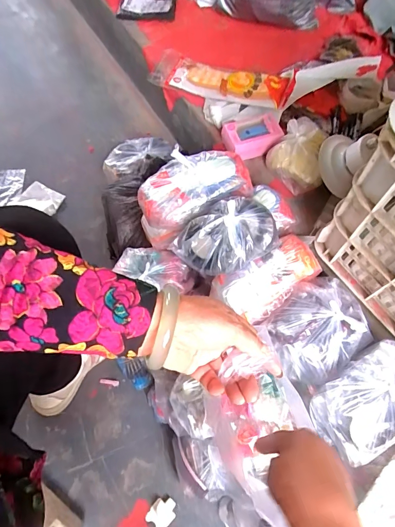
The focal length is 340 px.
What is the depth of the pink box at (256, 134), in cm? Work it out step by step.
Edge pixels: (223, 144), (282, 130)
True size ≈ 12.4 cm
Apparent size = sqrt((282 - 223)^2 + (144 - 130)^2) = 61 px
Distance = focal length * true size / apparent size = 340 * 12.4 / 61 = 69.1 cm
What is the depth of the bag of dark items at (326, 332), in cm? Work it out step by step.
Edge pixels: (283, 371), (357, 300)
True size ≈ 16.2 cm
Apparent size = sqrt((357 - 283)^2 + (371 - 300)^2) = 103 px
Distance = focal length * true size / apparent size = 340 * 16.2 / 103 = 53.5 cm
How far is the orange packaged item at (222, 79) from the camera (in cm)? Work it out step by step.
Edge pixels: (154, 68), (293, 89)
True size ≈ 32.0 cm
Apparent size = sqrt((293 - 154)^2 + (89 - 68)^2) = 141 px
Distance = focal length * true size / apparent size = 340 * 32.0 / 141 = 77.2 cm
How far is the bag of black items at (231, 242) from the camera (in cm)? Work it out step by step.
Edge pixels: (185, 264), (268, 209)
True size ≈ 16.1 cm
Apparent size = sqrt((268 - 185)^2 + (264 - 209)^2) = 100 px
Distance = focal length * true size / apparent size = 340 * 16.1 / 100 = 54.7 cm
